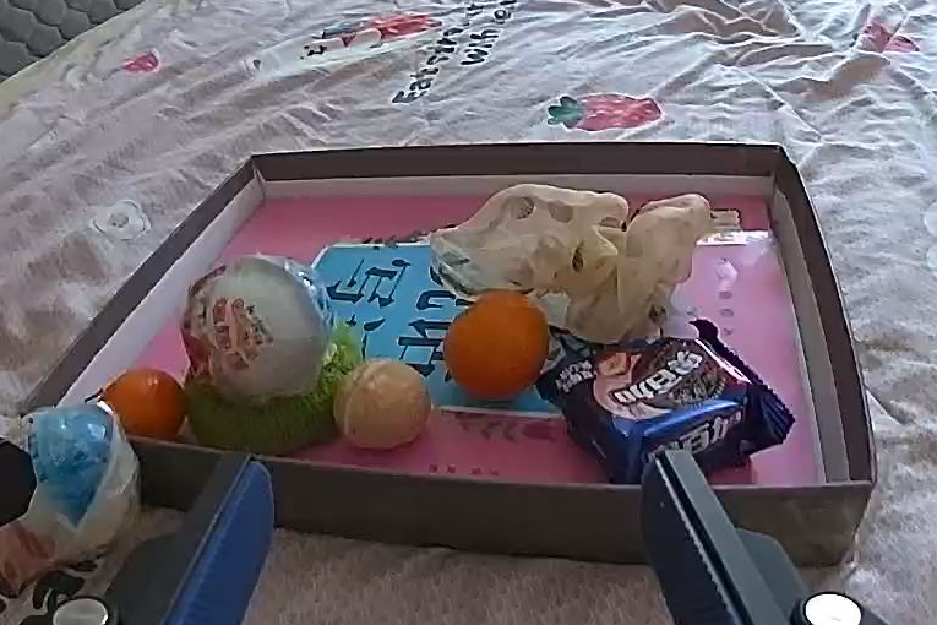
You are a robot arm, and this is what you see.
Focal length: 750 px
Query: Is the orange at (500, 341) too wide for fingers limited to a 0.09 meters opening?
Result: Nope
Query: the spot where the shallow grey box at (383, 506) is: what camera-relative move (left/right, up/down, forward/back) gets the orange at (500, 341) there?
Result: Left 0.037 meters, down 0.048 meters, back 0.040 meters
